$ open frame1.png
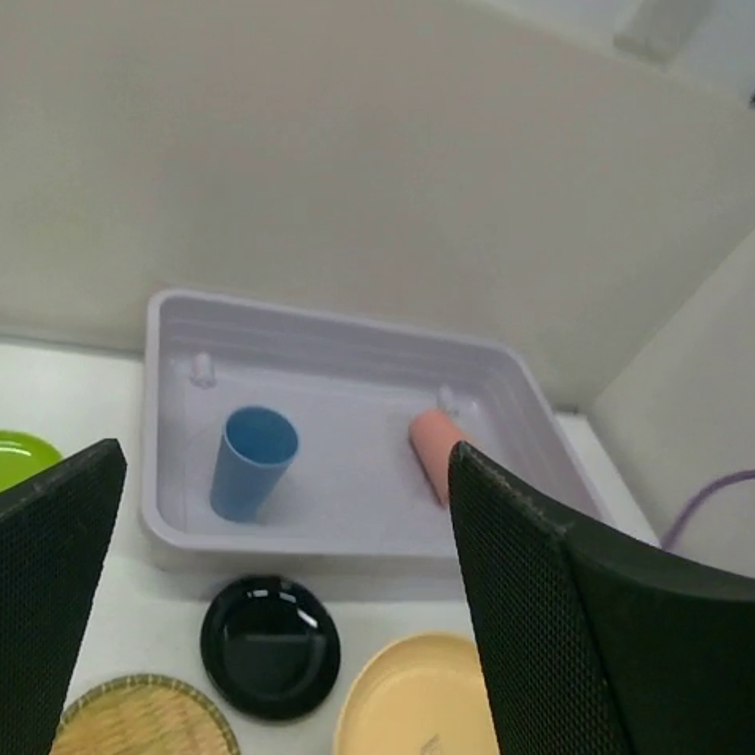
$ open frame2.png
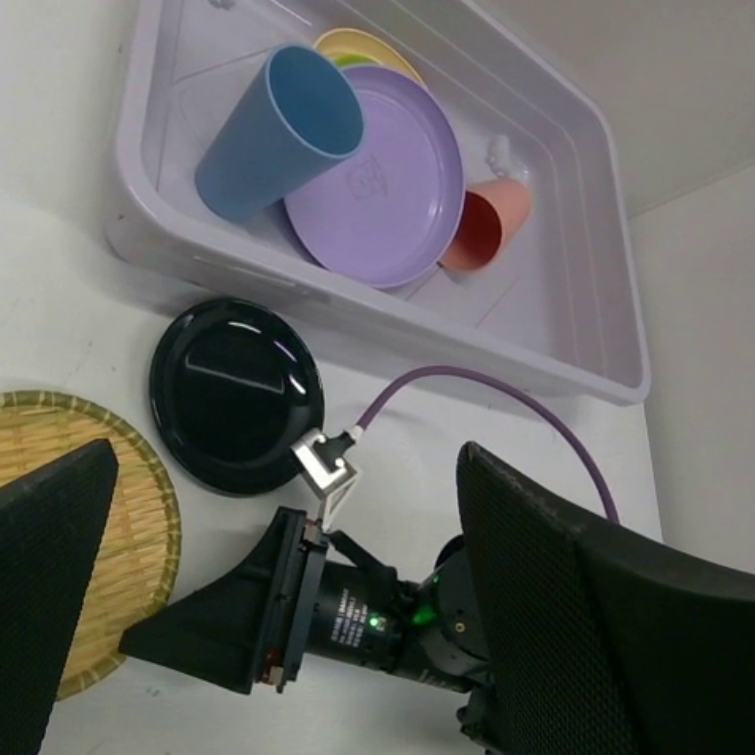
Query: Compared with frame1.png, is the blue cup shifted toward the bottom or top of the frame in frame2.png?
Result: top
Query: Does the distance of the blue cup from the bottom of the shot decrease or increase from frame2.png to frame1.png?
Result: decrease
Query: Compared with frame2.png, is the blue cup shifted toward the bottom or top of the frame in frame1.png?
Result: bottom
